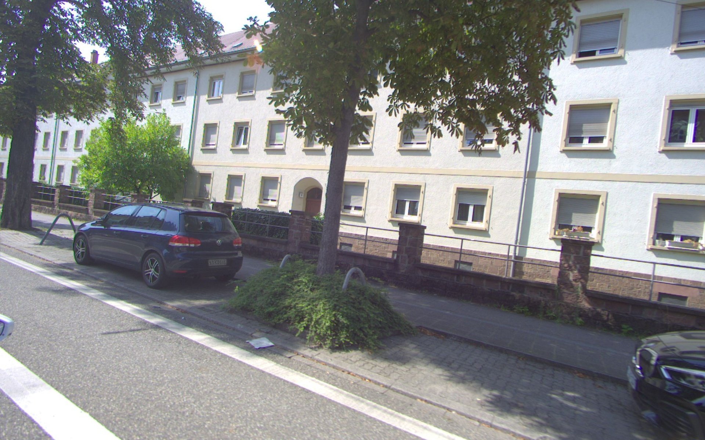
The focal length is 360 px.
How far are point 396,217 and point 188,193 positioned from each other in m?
14.5

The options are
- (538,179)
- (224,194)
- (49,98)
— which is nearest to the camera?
(49,98)

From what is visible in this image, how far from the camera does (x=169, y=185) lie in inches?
859

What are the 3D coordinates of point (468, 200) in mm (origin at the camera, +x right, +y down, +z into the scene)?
(4572, -1146, 14486)

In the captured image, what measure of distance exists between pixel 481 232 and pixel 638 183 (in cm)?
505

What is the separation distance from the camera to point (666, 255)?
11.2 m

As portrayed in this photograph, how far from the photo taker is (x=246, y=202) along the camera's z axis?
20486 millimetres

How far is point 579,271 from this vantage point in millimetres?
7258

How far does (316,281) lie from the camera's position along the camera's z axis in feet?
18.0

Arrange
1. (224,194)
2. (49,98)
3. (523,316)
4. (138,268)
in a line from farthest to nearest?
(224,194)
(49,98)
(523,316)
(138,268)

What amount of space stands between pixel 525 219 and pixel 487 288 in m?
6.34

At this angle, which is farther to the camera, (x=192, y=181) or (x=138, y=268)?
(x=192, y=181)

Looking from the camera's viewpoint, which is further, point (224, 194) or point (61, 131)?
point (61, 131)

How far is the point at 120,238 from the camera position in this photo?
6846 millimetres

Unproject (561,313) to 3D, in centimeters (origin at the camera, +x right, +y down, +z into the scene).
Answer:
(415, 162, 726)

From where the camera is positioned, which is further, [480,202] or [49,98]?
[480,202]

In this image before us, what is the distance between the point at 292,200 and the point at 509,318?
13.7 metres

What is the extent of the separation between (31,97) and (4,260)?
6.14m

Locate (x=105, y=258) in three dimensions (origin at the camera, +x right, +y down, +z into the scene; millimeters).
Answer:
(-4958, 553, 7233)

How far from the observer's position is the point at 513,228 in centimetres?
1344

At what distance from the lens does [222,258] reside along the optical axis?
22.5 feet

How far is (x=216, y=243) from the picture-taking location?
22.2 feet

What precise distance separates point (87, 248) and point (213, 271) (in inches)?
120
